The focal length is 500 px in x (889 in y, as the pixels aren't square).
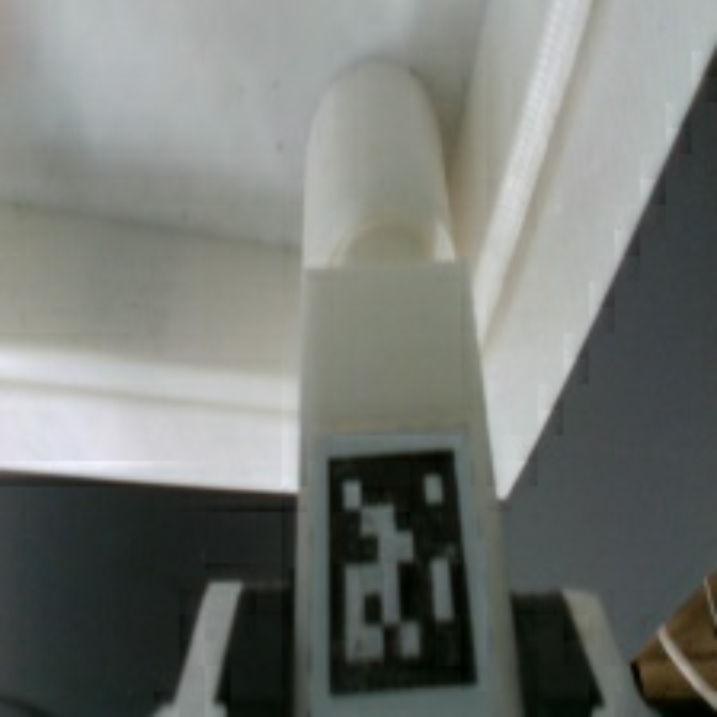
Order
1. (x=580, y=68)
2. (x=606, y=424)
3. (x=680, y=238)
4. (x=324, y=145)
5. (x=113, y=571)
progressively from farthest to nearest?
1. (x=113, y=571)
2. (x=606, y=424)
3. (x=680, y=238)
4. (x=324, y=145)
5. (x=580, y=68)

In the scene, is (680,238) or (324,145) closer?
(324,145)

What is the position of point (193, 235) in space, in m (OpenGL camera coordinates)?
(-0.044, 0.017, -0.131)

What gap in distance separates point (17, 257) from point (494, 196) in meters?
0.107

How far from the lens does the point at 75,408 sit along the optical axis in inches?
4.69

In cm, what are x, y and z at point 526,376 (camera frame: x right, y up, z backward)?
(3.9, -0.3, -12.1)

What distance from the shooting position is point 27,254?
0.118 metres

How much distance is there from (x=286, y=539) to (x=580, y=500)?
12.4 cm

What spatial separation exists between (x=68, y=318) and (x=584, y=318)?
0.115 metres

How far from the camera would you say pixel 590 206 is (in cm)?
9.8

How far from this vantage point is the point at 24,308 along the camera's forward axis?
11.2 cm

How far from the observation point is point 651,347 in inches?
6.61

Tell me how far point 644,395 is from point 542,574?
8.1 centimetres

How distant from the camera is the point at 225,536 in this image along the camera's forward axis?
0.687 feet

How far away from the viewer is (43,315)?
11.2 cm

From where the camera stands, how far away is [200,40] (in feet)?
0.357

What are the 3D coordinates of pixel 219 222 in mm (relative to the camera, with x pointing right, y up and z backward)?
(-37, 19, -130)

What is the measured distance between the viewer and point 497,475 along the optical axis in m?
0.142

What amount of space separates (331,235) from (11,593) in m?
0.206

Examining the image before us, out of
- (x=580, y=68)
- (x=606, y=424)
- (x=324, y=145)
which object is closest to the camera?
(x=580, y=68)

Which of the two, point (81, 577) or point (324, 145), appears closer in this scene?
point (324, 145)

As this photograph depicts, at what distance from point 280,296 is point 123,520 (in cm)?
11.2

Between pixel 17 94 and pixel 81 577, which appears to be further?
pixel 81 577
